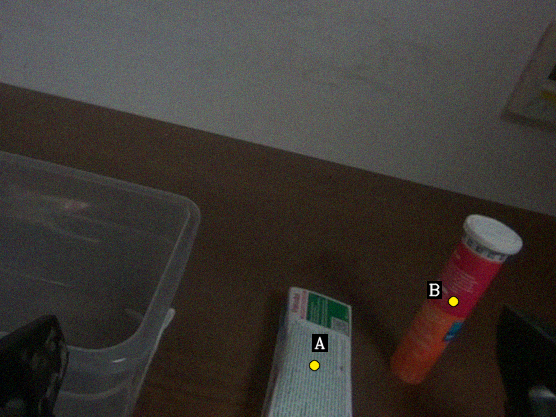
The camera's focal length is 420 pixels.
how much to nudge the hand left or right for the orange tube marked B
Right by 4.8 in

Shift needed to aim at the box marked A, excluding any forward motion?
Right by 1.2 in; down by 5.6 in

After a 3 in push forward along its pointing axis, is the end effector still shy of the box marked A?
Yes

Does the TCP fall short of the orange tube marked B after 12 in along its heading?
No

